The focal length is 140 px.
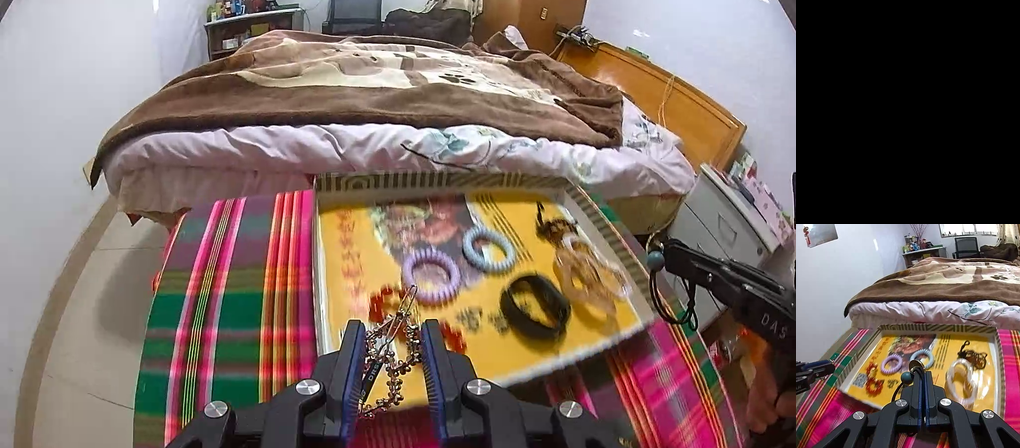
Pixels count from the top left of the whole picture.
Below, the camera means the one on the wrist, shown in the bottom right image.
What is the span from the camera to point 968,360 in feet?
0.83

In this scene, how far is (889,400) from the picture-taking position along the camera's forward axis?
0.24 metres

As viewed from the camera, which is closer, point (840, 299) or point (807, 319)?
point (807, 319)

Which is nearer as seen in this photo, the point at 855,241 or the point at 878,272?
the point at 855,241

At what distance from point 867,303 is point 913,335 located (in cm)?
52.5

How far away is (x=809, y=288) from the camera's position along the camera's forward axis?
3.433ft

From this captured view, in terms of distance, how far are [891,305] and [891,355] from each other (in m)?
0.45

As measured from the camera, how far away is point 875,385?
0.883ft

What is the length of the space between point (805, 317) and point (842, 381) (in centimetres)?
120.3

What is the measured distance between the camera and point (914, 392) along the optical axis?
92mm

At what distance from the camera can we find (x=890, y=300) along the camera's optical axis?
2.499 ft

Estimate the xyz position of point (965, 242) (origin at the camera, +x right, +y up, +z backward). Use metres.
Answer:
(1.002, 1.751, -1.929)

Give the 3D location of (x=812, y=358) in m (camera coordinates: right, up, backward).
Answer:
(-1.004, -0.218, -1.155)

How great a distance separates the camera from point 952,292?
26.39 inches

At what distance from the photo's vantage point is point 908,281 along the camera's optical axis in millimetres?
905

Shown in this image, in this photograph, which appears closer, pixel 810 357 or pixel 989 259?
pixel 810 357

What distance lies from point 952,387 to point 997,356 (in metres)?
0.13
